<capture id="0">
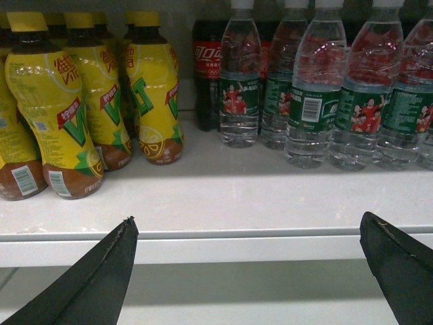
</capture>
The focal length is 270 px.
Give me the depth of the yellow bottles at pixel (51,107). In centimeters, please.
27.5
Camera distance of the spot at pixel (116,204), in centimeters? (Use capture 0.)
33.3
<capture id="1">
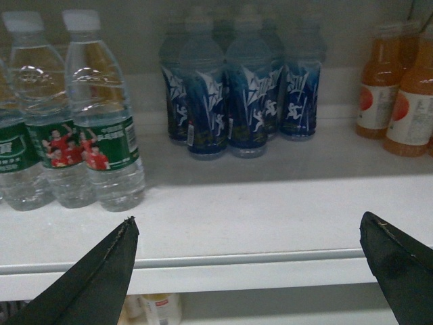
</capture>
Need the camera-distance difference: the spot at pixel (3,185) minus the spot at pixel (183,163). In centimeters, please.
-12.4
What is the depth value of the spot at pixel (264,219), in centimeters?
32.6
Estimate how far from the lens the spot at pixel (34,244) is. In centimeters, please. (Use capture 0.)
28.1
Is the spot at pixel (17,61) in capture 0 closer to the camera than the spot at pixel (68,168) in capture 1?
Yes.
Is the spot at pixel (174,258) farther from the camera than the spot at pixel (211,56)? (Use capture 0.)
No.
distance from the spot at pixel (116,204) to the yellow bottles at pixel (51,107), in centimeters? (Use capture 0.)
12.8
